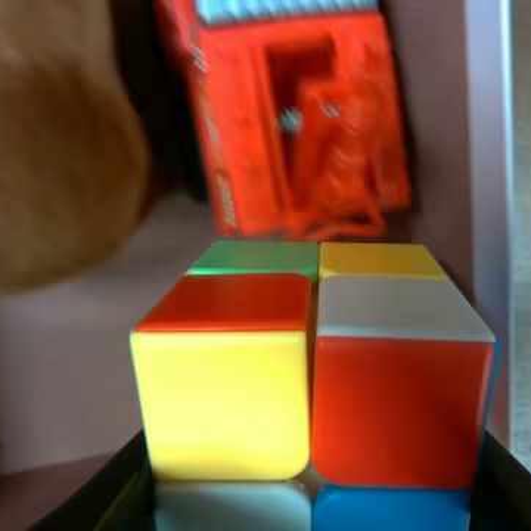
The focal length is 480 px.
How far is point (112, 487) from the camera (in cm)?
6.3
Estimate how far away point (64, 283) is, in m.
0.165
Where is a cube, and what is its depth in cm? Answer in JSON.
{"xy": [220, 338], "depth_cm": 6.5}
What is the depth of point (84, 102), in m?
0.103
